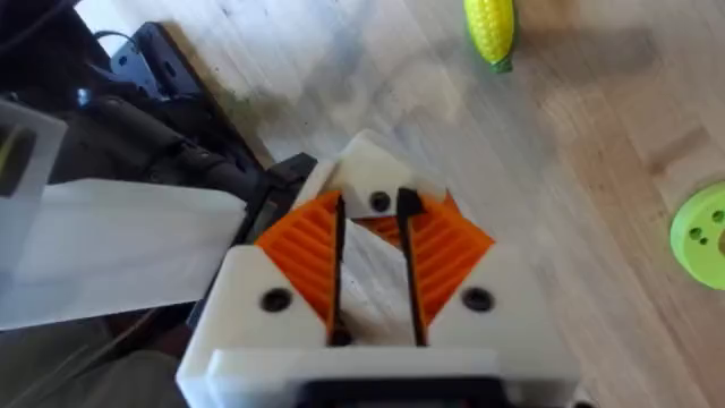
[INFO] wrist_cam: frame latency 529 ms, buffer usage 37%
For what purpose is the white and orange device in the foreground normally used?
Gripping and picking up objects.
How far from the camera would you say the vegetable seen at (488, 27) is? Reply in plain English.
Along the camera's viewing axis, the vegetable seen at (488, 27) is 0.303 meters out.
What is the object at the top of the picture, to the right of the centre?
A toy ear of corn.
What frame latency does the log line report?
The log line reports a frame latency of 529 ms.
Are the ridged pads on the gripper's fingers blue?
No, they are orange.
